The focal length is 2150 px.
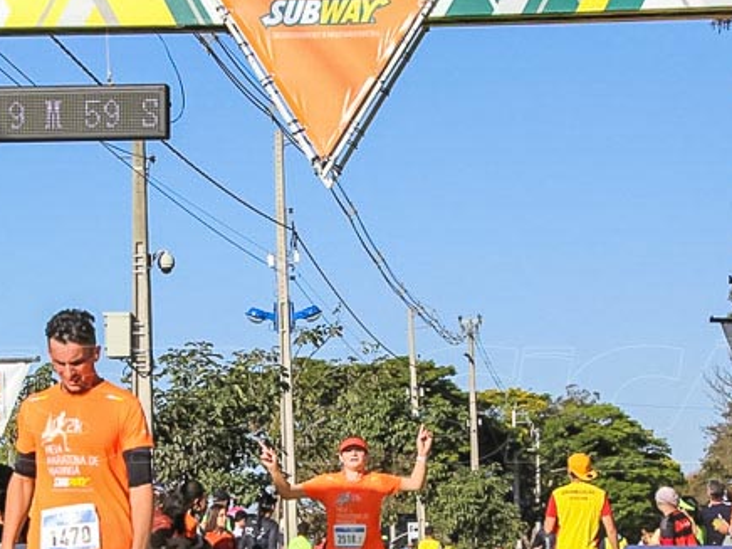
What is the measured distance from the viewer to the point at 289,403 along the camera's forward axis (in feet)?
139

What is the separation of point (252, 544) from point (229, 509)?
59cm

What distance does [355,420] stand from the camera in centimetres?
4987

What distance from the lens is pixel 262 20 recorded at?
1126 cm

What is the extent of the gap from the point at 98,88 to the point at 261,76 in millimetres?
2176

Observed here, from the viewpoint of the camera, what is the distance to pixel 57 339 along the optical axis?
9.07 m

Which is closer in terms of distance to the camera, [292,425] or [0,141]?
[0,141]

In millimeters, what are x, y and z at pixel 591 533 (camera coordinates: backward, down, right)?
(-18317, 2201, 1920)

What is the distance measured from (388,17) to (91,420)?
3281mm

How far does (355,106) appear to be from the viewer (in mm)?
11294

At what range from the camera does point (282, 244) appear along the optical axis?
45.3m

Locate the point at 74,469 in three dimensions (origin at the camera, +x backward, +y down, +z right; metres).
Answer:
(-8.84, 0.81, -1.21)

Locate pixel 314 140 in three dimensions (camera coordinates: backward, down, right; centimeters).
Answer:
(-1133, -71, -27)

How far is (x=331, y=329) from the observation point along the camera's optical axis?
4306cm

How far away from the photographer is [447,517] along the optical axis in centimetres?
6256

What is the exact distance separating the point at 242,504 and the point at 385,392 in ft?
64.3

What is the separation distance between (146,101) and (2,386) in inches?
577

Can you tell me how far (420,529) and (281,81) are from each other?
4075 cm

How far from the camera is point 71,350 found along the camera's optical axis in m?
9.03
